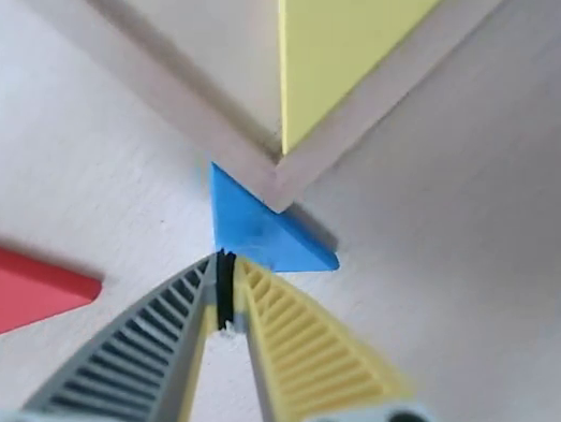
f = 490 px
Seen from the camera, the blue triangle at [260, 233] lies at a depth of 0.137 meters.
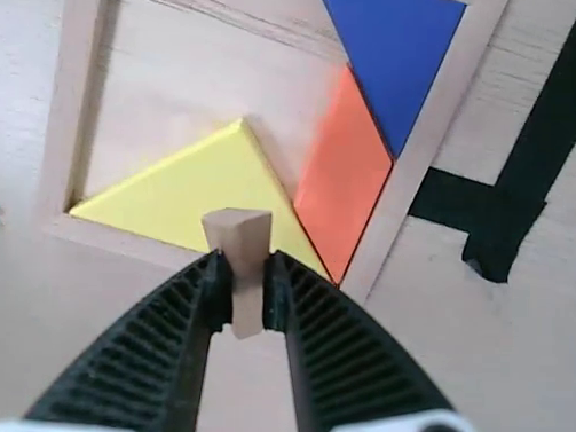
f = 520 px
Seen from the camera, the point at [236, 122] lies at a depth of 0.165 meters.
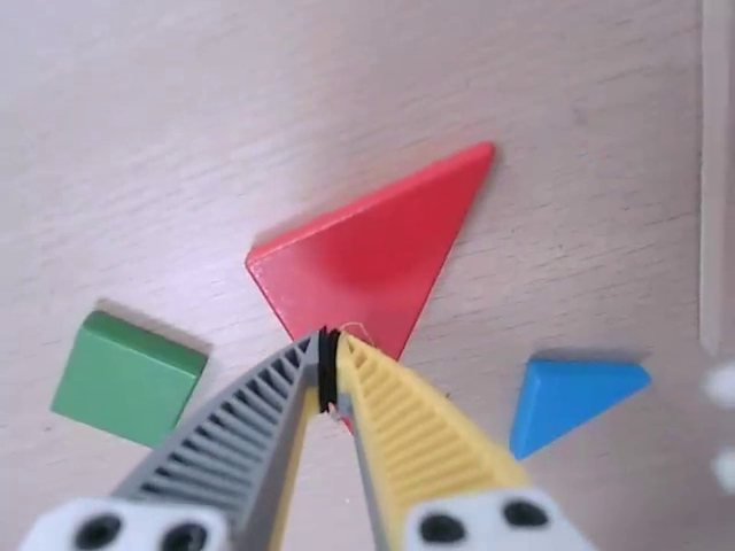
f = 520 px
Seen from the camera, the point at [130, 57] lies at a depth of 0.119 meters.
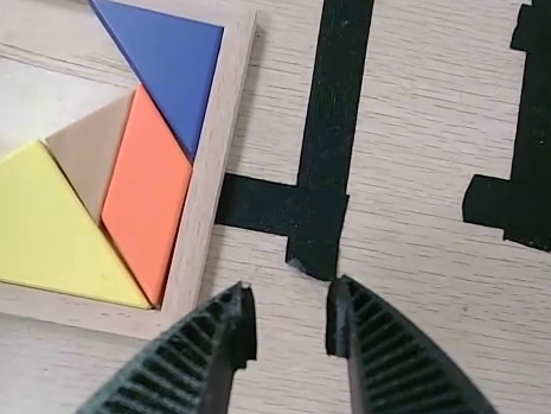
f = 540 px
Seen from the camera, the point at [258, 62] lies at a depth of 0.202 meters.
